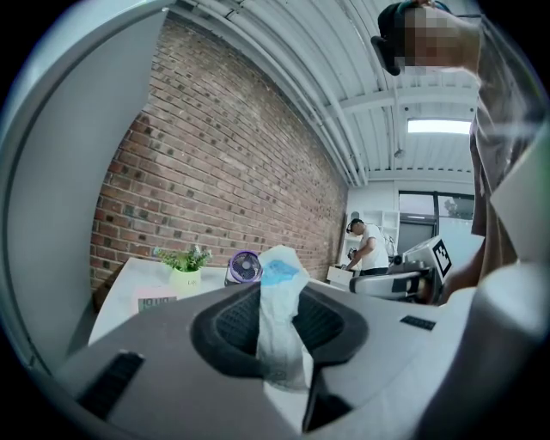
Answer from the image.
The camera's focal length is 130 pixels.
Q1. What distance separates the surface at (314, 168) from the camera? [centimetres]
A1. I'd say 154.8 cm.

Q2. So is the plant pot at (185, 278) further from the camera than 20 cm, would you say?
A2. yes

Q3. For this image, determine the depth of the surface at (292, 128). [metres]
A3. Approximately 1.193 m.

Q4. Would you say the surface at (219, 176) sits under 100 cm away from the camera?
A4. yes

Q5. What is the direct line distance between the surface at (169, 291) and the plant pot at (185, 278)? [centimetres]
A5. I get 14.4 cm.

